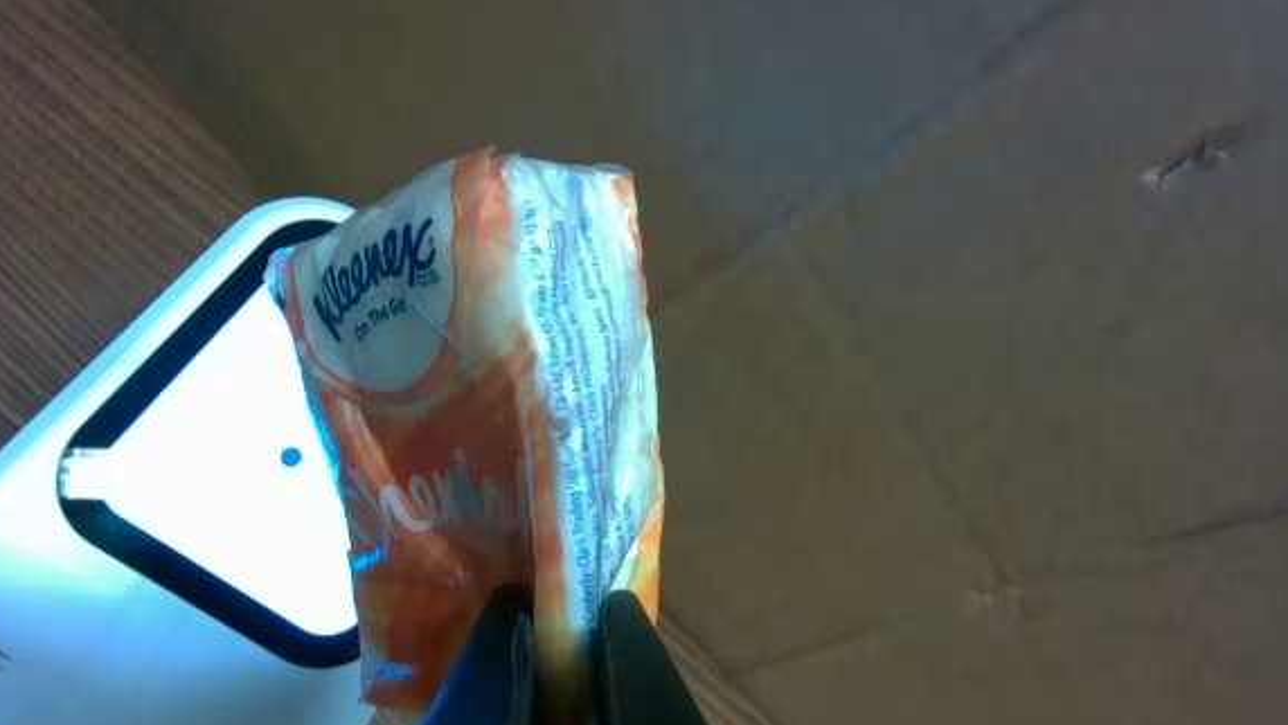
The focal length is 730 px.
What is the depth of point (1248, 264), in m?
0.17
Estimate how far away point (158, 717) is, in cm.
14.4
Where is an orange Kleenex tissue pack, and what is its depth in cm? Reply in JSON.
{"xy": [464, 300], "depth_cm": 8.9}
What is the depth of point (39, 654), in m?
0.14
